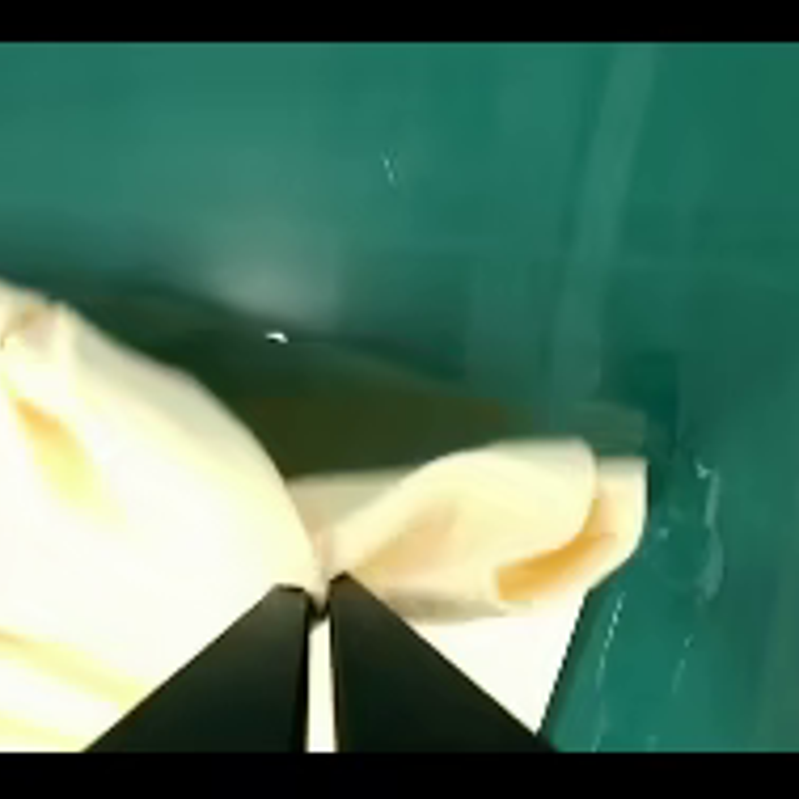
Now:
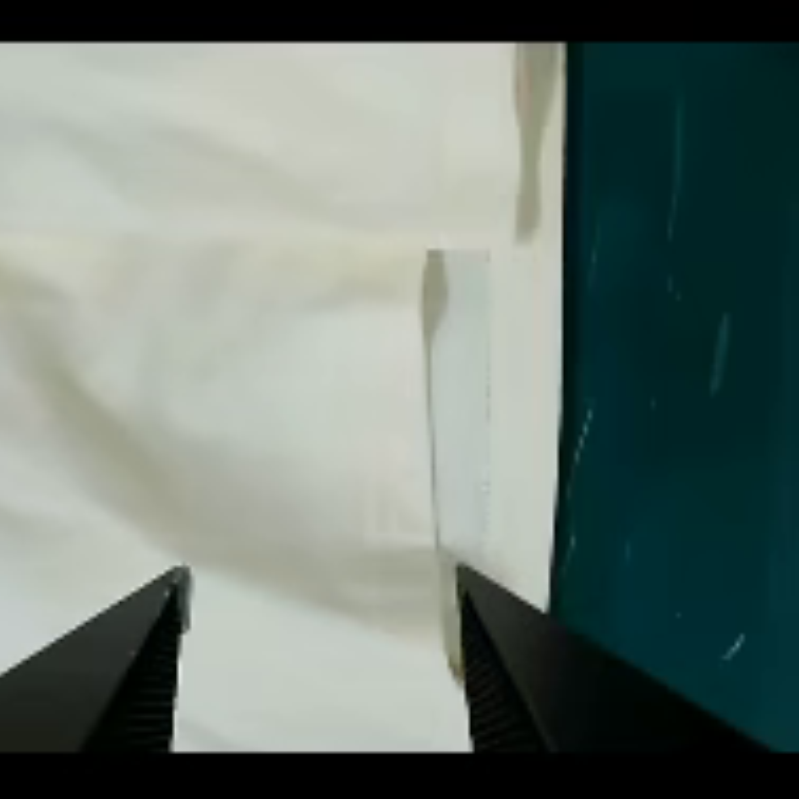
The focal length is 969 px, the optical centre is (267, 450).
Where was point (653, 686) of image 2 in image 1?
on the gripper
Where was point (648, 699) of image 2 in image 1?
on the gripper
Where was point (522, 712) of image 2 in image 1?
on the gripper
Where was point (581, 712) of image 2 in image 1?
on the gripper
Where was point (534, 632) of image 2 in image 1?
on the gripper
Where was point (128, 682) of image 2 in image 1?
on the gripper
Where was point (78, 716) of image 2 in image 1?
on the gripper
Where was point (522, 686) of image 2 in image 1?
on the gripper
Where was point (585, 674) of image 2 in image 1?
on the gripper
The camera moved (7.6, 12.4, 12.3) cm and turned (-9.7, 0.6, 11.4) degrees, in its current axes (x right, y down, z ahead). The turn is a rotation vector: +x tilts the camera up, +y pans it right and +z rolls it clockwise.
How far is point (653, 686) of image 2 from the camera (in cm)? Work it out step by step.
Same point in image 1: it moves with the camera, so can't triangulate
Depth by eye: about 11.7 cm
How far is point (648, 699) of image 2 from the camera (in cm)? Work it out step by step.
Same point in image 1: it moves with the camera, so can't triangulate
Depth by eye: about 11.3 cm
